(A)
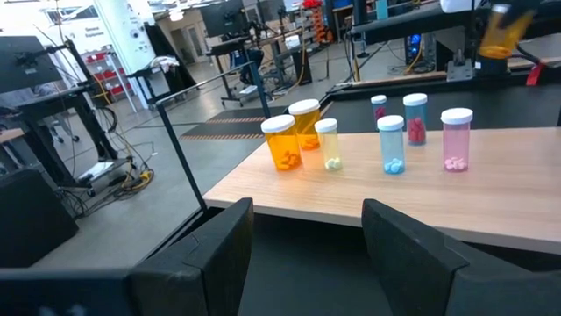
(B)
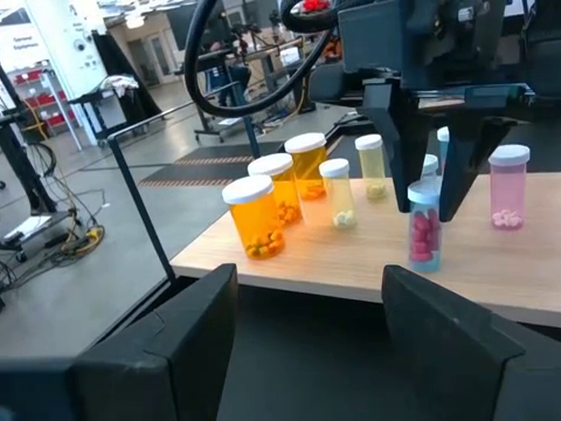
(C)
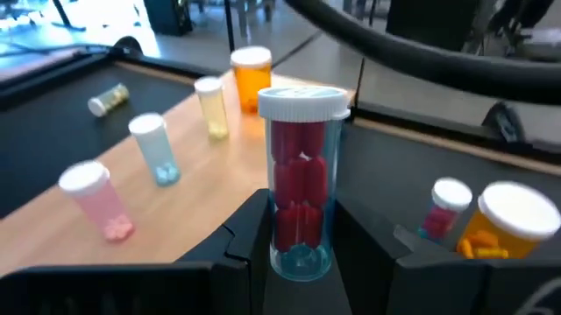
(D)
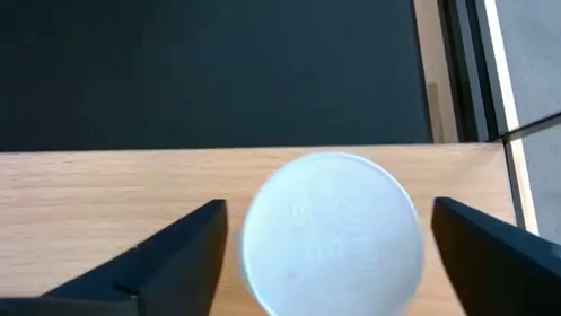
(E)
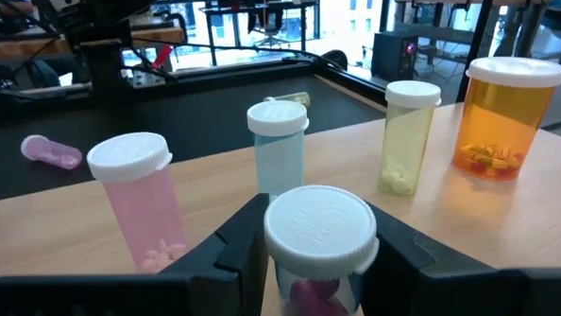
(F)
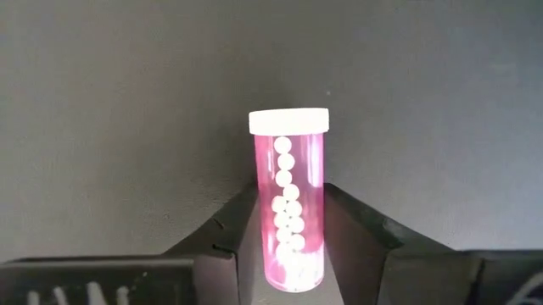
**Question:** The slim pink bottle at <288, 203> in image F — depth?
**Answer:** 0.3 ft.

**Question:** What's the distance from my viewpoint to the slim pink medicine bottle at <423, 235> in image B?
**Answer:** 0.9 ft.

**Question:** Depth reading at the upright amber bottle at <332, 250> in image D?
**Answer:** 0.3 ft.

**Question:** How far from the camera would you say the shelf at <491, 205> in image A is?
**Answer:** 0.8 ft.

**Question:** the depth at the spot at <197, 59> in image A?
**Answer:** 12.5 ft.

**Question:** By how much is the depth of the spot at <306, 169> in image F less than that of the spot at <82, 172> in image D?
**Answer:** 0.2 ft.

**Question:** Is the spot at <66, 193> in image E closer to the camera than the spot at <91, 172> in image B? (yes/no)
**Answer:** Yes.

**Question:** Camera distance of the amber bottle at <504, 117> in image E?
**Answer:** 0.6 ft.

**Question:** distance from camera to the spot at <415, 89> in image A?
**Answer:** 2.0 ft.

